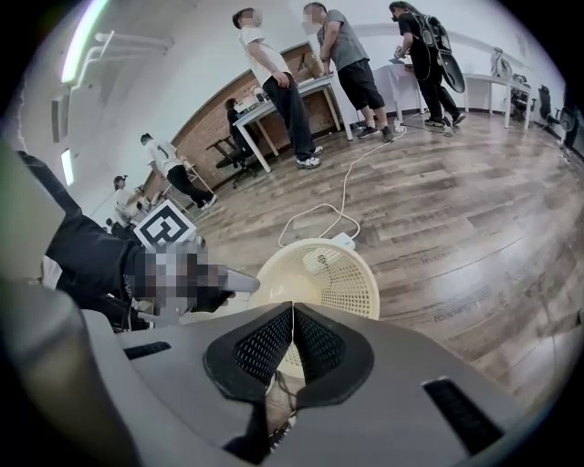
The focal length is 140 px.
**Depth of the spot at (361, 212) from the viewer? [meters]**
0.646

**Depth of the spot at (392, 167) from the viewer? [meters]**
0.763

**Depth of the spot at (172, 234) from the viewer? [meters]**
0.145

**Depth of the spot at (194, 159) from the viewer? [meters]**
2.189

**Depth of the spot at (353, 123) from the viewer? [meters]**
1.592

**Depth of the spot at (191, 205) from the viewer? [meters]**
3.014

